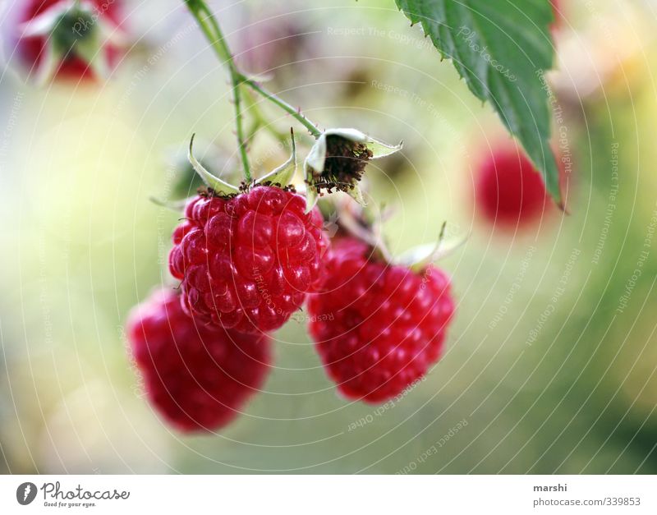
The object referred to as the white sepal seen at 351,136 is roughly 0.01 m long.
The true width of the blurred raspberry seen at 377,323 is 0.02 m.
The estimated depth of the white sepal seen at 351,136 from the camera is 0.09 m.
The range from the camera to the green stem seen at 283,106 is 0.10 m.
